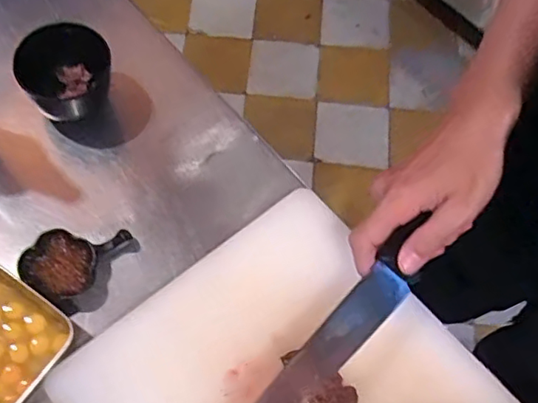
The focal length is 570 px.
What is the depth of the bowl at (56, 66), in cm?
61.5
